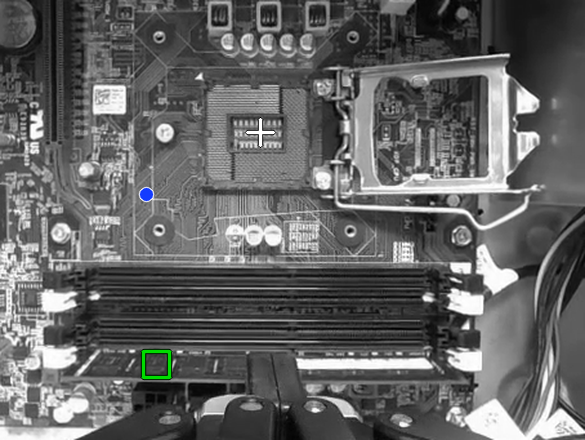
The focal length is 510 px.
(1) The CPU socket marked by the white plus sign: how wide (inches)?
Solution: ~1.6 inches
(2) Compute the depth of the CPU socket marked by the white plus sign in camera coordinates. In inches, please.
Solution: ~7.8 inches
